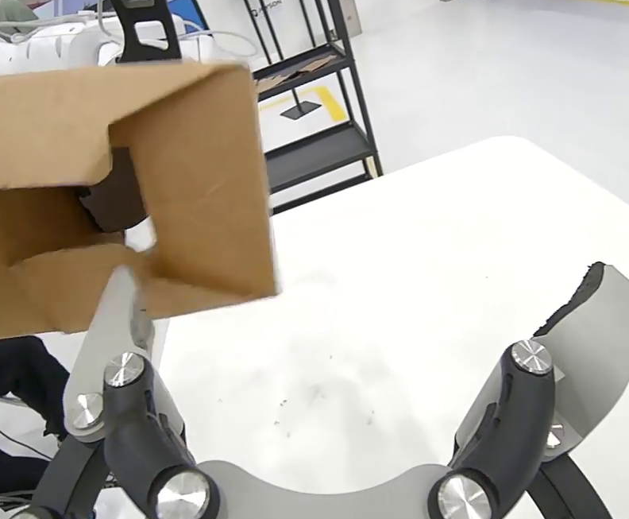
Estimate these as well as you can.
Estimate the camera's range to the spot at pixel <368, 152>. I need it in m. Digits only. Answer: 1.267
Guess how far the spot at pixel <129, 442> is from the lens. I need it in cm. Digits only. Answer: 7.1
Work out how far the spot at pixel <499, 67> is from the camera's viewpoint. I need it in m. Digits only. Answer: 2.436
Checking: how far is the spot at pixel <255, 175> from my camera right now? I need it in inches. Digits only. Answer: 5.0
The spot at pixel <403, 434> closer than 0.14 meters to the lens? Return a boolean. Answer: false
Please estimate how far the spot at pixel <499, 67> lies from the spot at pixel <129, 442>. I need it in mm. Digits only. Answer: 2975
